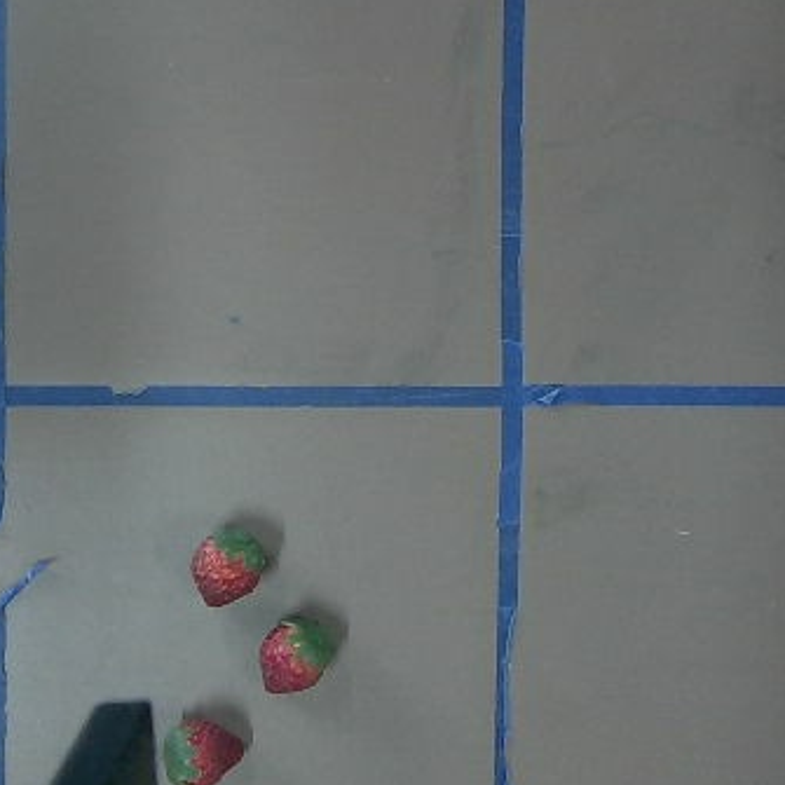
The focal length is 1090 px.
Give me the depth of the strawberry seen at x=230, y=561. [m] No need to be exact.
0.49 m
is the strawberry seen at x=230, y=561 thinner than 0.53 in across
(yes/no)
no
